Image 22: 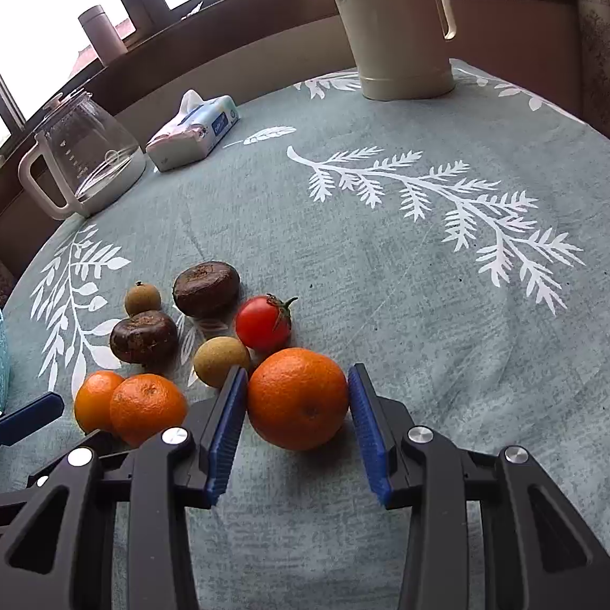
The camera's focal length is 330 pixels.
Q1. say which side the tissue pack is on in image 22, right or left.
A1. Left.

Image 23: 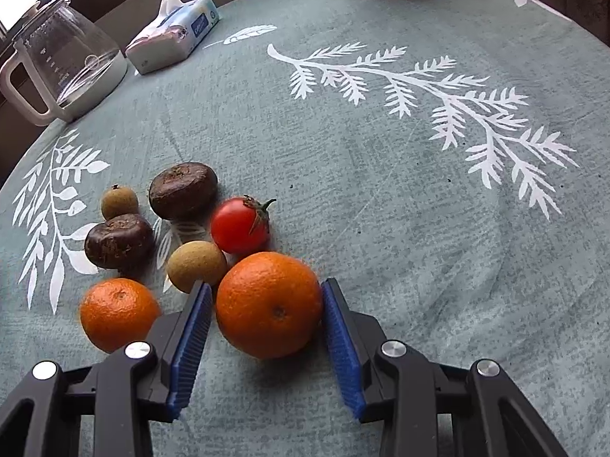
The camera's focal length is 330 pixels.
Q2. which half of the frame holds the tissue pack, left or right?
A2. Left.

